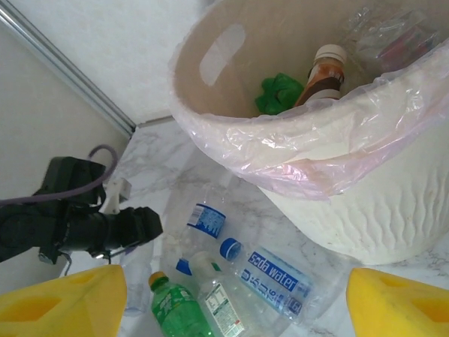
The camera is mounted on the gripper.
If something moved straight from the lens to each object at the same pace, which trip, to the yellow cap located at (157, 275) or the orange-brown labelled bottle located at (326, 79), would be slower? the yellow cap
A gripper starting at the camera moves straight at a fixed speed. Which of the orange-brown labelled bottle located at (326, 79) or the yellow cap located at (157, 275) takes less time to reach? the orange-brown labelled bottle
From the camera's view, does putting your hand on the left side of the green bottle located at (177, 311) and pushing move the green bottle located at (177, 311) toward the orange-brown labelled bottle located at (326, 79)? yes
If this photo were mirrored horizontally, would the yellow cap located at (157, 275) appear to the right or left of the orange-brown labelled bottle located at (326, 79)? right
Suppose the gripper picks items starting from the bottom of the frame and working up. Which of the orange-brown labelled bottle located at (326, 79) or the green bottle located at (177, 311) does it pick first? the green bottle
